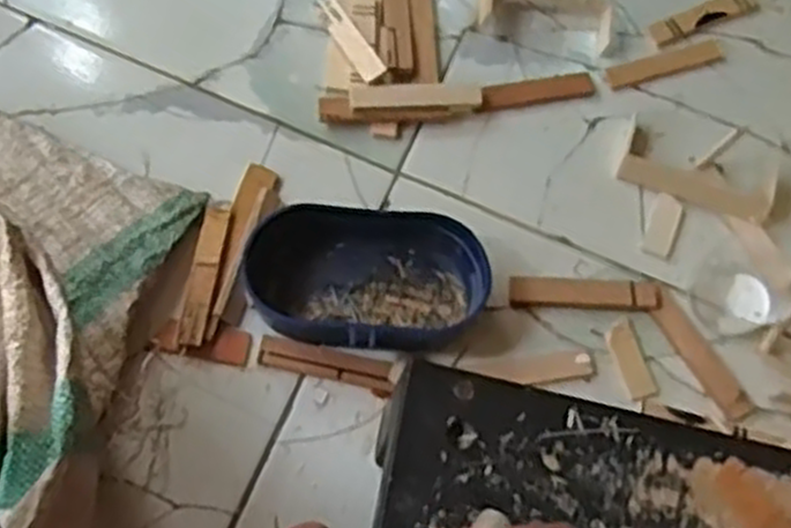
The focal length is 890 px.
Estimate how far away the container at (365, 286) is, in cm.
59.7
